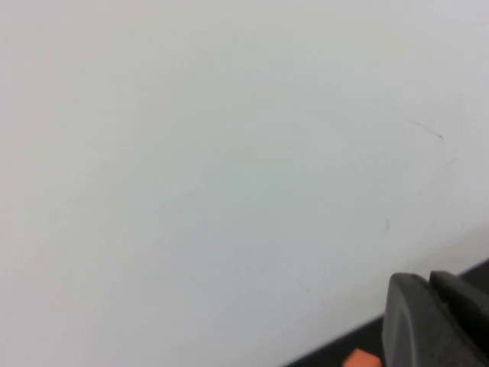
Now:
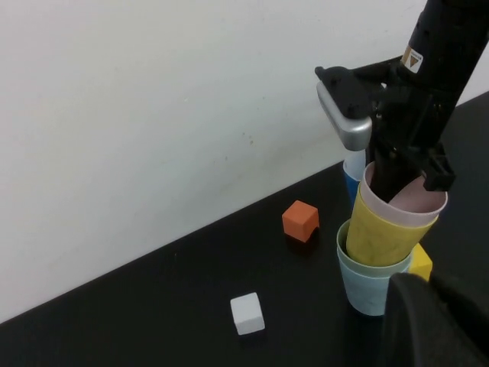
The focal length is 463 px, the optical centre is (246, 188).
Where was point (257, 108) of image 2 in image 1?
[310, 259]
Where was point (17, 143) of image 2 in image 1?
[90, 306]
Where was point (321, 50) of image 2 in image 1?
[367, 202]
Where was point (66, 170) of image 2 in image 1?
[132, 328]
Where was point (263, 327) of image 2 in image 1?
out of view
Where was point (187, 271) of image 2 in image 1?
out of view
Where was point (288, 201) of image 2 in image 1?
[349, 352]
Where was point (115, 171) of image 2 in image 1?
[177, 327]
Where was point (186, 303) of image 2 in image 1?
out of view
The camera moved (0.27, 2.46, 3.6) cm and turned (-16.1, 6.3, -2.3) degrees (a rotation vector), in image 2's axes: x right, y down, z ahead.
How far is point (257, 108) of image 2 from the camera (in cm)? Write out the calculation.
Same point in image 1: (310, 259)
Lens distortion: small
Without the rotation = (310, 259) rotated by (16.1, -6.3, 2.3) degrees = (258, 129)
Shift in y = 129 - 108 = 21 px
Pixels from centre = 129 - 188 = -59 px
Depth = (focal length * move down - pixels from centre * move ahead) / shift = (463 * 2.46 - (-59) * 3.6) / 21 = (1138.98 - (-212.4)) / 21 = 1351.38 / 21 = 64.4 cm
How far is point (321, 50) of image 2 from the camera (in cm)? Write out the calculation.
Same point in image 1: (367, 202)
Lens distortion: small
Without the rotation = (367, 202) rotated by (16.1, -6.3, 2.3) degrees = (318, 74)
Shift in y = 74 - 50 = 24 px
Pixels from centre = 74 - 188 = -114 px
Depth = (focal length * move down - pixels from centre * move ahead) / shift = (463 * 2.46 - (-114) * 3.6) / 24 = (1138.98 - (-410.4)) / 24 = 1549.38 / 24 = 64.6 cm
